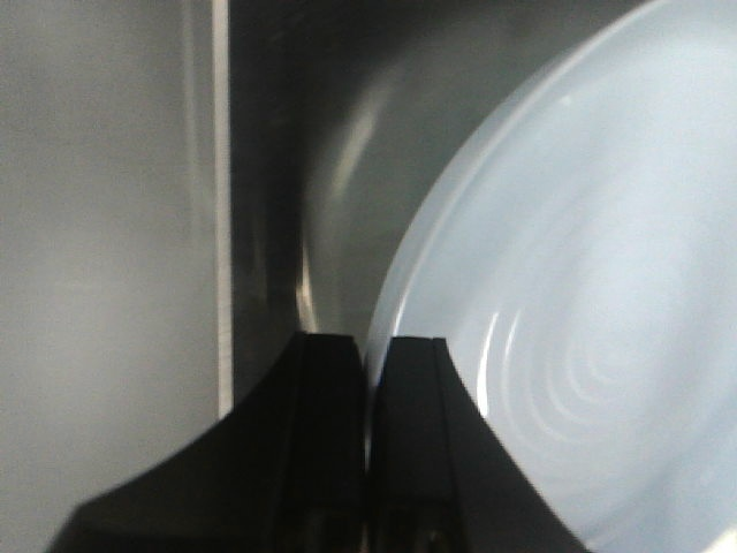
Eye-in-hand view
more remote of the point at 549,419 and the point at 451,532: the point at 549,419
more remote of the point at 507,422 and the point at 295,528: the point at 507,422
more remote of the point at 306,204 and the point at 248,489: the point at 306,204
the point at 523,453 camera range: 15.3cm
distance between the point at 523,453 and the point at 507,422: 1.0cm
